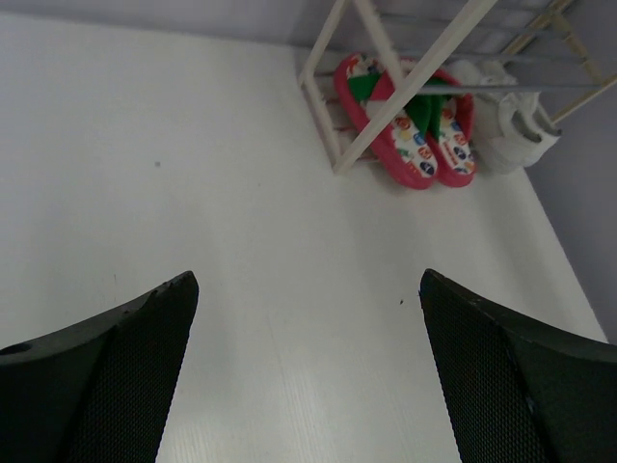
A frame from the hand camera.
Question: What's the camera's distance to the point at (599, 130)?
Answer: 72.5 cm.

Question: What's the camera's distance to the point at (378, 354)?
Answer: 50.1 cm.

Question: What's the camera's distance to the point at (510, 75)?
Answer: 74.7 cm.

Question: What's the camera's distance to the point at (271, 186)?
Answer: 54.4 cm.

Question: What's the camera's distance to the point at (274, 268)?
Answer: 49.4 cm.

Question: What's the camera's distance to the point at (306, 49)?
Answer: 68.4 cm.

